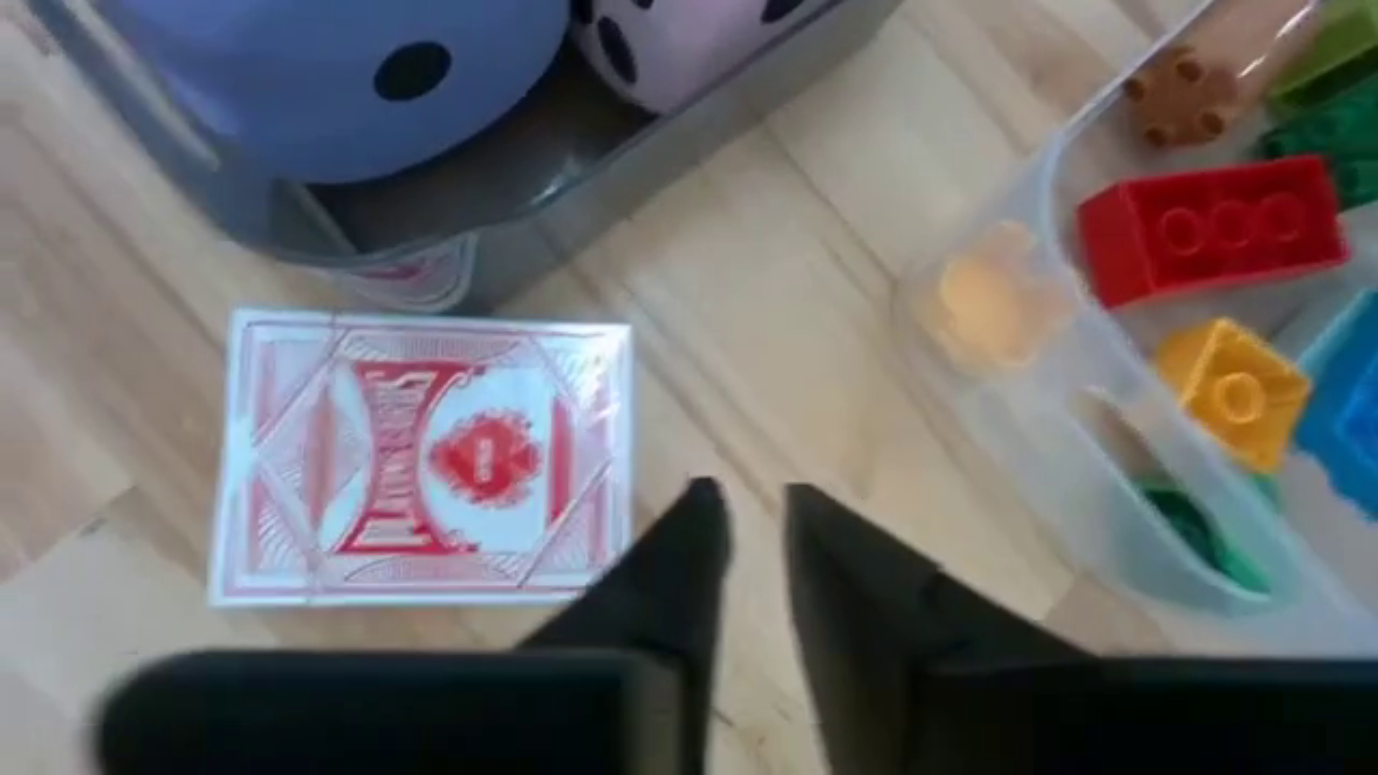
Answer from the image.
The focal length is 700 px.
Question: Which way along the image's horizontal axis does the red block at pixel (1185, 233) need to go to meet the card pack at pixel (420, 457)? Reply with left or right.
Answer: left

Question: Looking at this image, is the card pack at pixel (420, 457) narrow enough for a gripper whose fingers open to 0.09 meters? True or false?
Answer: true

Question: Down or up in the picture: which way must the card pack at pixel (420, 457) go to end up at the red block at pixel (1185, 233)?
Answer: up

